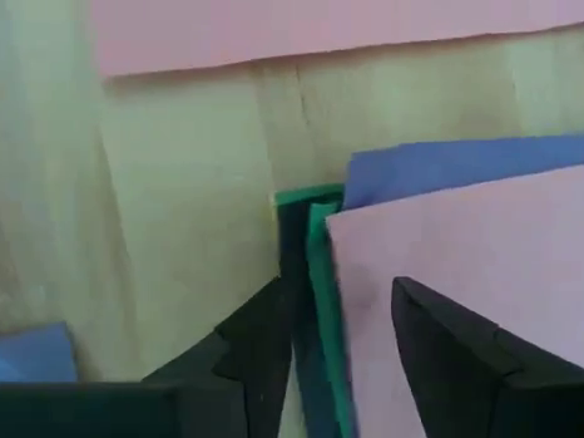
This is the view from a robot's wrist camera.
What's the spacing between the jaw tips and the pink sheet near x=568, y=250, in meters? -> 0.086 m
